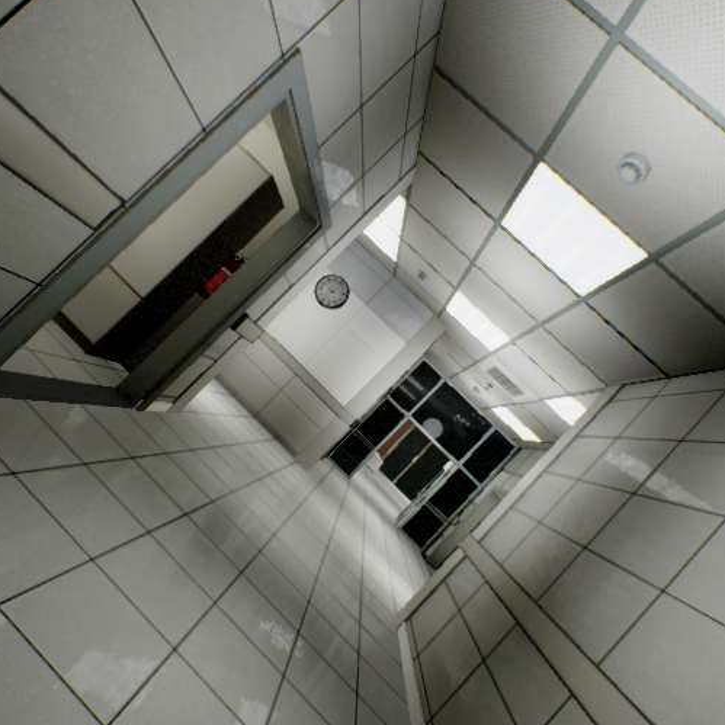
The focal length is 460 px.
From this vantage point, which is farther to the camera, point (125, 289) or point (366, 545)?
point (366, 545)

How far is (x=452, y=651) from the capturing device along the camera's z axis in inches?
130

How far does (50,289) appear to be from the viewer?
6.68ft

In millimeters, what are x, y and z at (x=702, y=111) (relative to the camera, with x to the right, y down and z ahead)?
(1569, -1156, 2179)

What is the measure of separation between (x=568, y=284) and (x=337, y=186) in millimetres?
2141

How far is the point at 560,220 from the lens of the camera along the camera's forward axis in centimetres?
350

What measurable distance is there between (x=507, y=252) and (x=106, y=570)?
3994 millimetres

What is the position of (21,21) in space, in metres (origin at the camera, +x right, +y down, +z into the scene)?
(-0.92, -0.92, 1.29)

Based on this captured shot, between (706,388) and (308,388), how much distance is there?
17.8ft

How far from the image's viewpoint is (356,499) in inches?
363

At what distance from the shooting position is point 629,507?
9.75 ft

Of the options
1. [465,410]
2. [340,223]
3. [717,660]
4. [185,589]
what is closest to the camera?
[717,660]

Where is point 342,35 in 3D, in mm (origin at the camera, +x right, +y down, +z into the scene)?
(-100, -1608, 2344)

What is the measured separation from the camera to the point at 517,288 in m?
4.83

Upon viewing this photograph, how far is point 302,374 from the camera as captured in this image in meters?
7.59

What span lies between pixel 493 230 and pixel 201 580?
3.70 metres

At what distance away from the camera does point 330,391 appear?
7.60 meters

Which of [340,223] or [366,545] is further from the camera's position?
[366,545]

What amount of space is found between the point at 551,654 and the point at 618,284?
2603 mm

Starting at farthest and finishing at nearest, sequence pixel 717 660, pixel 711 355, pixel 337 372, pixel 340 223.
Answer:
pixel 337 372 > pixel 340 223 > pixel 711 355 > pixel 717 660

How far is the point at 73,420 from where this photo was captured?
274 centimetres

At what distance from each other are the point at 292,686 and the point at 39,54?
2736mm

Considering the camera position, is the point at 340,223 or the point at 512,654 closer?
the point at 512,654
